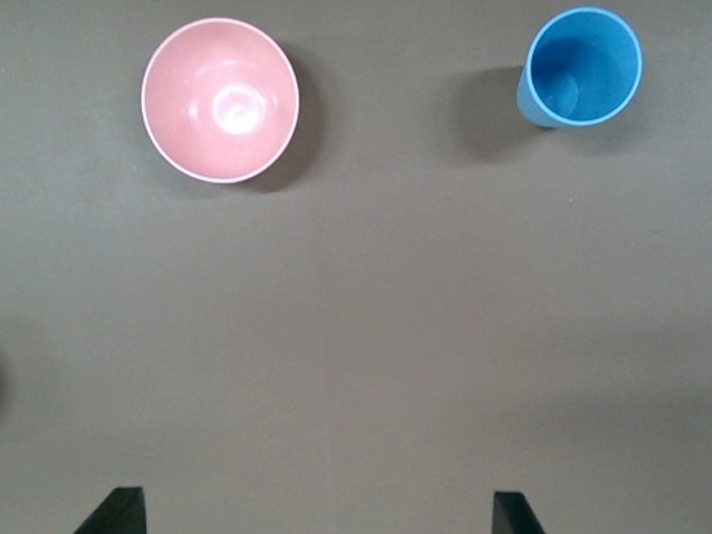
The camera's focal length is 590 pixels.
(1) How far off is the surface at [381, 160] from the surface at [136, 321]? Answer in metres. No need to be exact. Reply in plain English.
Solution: The surface at [381, 160] lies at a distance from the surface at [136, 321] of about 0.29 metres.
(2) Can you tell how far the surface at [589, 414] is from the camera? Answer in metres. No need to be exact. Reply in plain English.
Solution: Measured from the camera, the surface at [589, 414] is 0.56 metres away.
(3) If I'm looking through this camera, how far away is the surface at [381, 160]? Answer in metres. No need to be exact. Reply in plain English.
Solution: The distance from the camera to the surface at [381, 160] is 0.55 metres.
